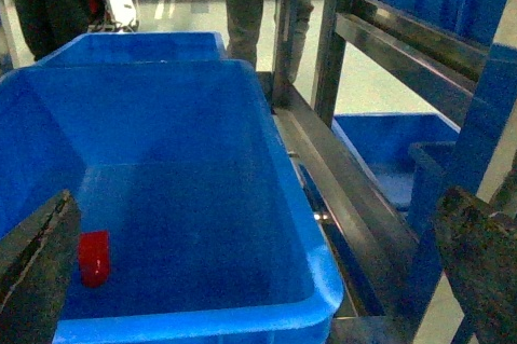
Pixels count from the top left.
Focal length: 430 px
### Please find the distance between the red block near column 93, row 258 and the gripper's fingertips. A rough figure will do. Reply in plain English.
Distance from the claw tips to the red block near column 93, row 258 is estimated at 388 mm.

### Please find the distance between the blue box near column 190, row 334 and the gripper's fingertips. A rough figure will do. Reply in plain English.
Distance from the claw tips to the blue box near column 190, row 334 is estimated at 146 mm.

